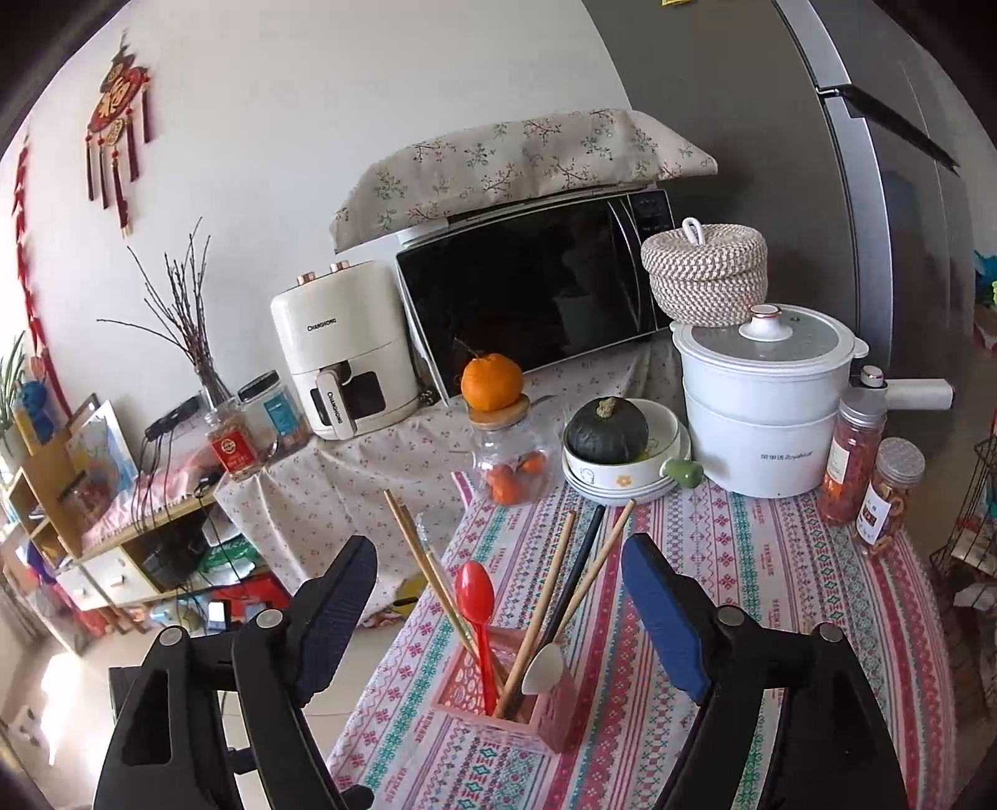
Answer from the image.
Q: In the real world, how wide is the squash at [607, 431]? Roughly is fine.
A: 4 in
